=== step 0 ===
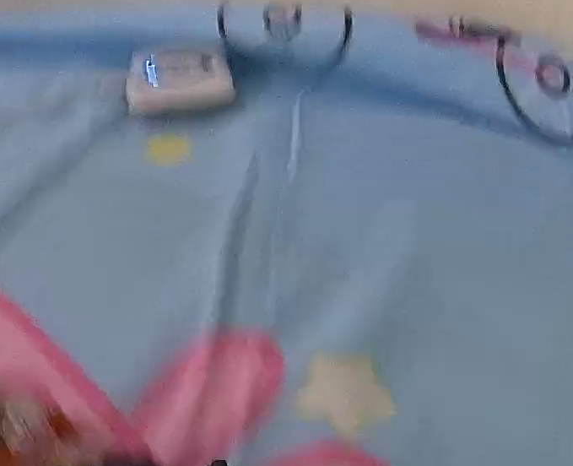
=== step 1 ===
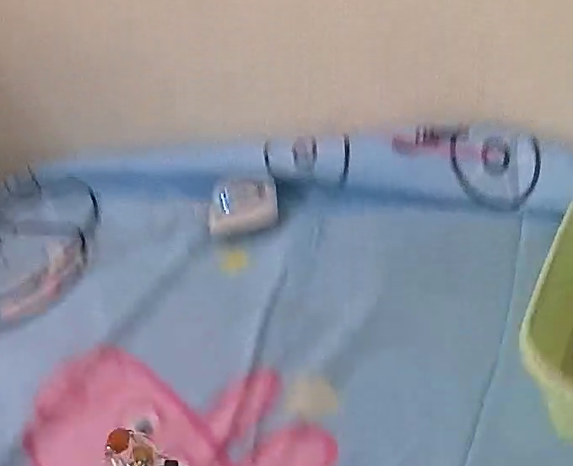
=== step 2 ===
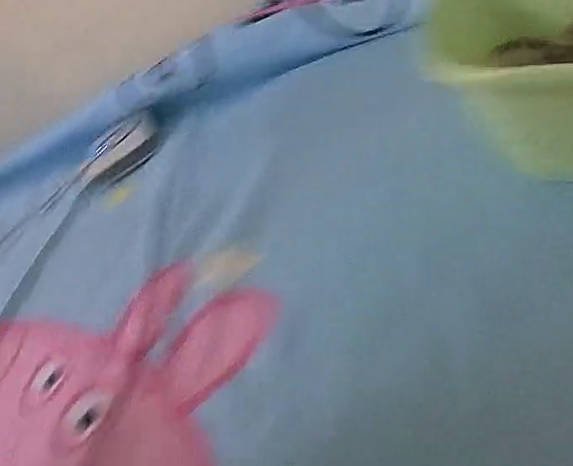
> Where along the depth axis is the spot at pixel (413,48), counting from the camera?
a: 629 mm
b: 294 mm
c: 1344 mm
b: 294 mm
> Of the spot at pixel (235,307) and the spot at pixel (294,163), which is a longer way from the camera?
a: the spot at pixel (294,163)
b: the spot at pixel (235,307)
a: the spot at pixel (294,163)
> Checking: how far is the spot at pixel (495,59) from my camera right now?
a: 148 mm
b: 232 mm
b: 232 mm
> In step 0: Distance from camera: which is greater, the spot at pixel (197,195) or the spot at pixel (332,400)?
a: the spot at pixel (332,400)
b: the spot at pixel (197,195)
b: the spot at pixel (197,195)
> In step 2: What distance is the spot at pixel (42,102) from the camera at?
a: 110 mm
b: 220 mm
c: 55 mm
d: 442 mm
d: 442 mm
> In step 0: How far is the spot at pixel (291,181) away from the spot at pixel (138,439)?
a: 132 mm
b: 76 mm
a: 132 mm
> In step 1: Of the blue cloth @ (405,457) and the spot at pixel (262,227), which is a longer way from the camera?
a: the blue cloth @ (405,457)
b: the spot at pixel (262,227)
b: the spot at pixel (262,227)
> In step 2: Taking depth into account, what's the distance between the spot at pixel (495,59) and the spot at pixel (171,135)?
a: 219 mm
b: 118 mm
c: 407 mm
a: 219 mm
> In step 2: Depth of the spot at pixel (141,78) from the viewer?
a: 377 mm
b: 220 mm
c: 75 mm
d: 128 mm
a: 377 mm
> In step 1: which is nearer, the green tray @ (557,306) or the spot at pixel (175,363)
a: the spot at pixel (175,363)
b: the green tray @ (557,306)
b: the green tray @ (557,306)
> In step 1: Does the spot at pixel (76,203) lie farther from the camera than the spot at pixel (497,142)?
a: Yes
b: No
a: Yes
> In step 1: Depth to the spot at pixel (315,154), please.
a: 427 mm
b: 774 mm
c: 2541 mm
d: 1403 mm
a: 427 mm
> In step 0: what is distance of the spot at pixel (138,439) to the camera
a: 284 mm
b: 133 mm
b: 133 mm
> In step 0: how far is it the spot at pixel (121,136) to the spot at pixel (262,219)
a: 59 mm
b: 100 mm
b: 100 mm
